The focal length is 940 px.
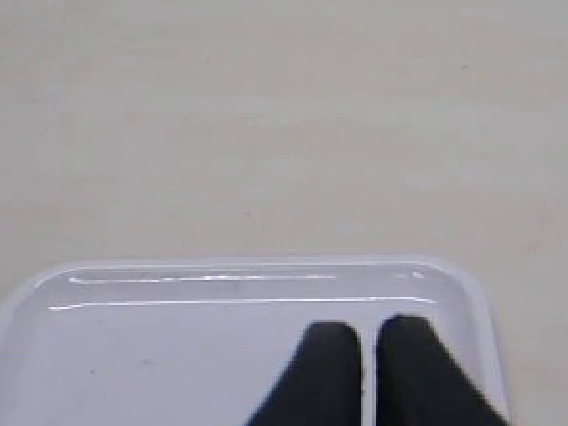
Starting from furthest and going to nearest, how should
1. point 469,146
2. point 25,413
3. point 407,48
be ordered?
point 407,48, point 469,146, point 25,413

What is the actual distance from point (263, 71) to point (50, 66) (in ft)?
0.425

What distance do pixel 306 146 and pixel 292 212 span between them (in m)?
0.055

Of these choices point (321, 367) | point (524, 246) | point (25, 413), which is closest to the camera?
point (321, 367)

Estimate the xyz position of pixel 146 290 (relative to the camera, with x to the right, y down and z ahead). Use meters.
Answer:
(-0.058, 0.033, 0.409)

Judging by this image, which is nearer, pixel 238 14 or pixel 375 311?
pixel 375 311

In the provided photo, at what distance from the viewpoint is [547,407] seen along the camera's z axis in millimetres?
351

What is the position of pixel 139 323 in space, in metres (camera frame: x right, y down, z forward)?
(-0.060, 0.046, 0.399)

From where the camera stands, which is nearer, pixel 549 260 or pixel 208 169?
pixel 549 260

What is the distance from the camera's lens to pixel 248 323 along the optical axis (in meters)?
0.395

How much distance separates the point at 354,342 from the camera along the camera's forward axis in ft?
0.353

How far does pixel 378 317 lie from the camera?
1.290 ft

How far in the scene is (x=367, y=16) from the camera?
0.609 m

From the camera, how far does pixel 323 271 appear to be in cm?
40.7

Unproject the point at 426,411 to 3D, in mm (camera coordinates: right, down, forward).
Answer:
(14, 19, 90)

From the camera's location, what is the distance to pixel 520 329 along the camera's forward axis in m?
0.383

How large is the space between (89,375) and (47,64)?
0.261m

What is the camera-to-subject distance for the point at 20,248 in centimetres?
44.0

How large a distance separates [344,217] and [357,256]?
2.8cm

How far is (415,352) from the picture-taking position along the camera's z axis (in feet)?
0.343

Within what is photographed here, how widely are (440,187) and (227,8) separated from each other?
23.7 centimetres

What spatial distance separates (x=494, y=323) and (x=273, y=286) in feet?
0.307

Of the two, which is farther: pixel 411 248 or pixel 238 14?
pixel 238 14
